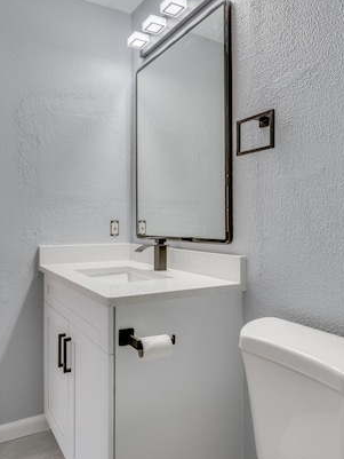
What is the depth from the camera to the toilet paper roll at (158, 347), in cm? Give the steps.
Edge pixels: (140, 351), (173, 346)
Actual span across the view ~ 10.7 cm
Apparent span = sqrt((173 - 140)**2 + (351 - 346)**2) = 33 px
Focal length ~ 340 px
Depth = focal length * actual span / apparent span = 340 * 10.7 / 33 = 110.2 cm
